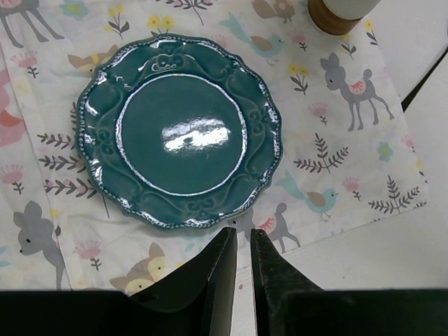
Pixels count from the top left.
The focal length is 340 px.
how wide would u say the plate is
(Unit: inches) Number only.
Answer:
7.9
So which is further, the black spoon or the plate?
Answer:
black spoon
